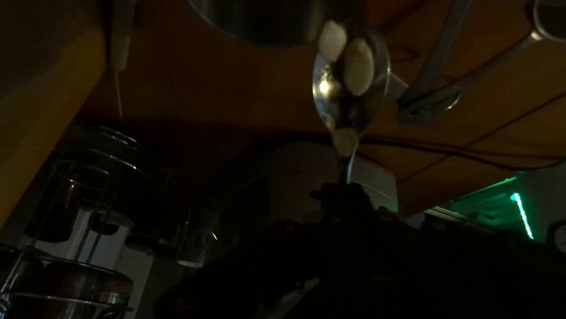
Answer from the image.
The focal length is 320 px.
Which of the spot at pixel (495,165) and the spot at pixel (441,56) is at the greater distance from the camera?
Answer: the spot at pixel (495,165)
Okay, how far behind the spot at pixel (304,59) does the spot at pixel (78,147) sit? Spell it out.
Answer: nine centimetres
Estimate depth: the spot at pixel (151,99). Spell it out.
Answer: thirty centimetres
Is the camera closer to the spot at pixel (413,205) than to the spot at pixel (200,247)? True or false?
Answer: true
Determine the distance from the spot at pixel (413,205) to the spot at pixel (78,147). Spell it out.
Answer: thirty-nine centimetres
Measure the straight-line distance from the spot at pixel (200,247) to the spot at pixel (441,56). Spell it out.
Answer: forty-six centimetres
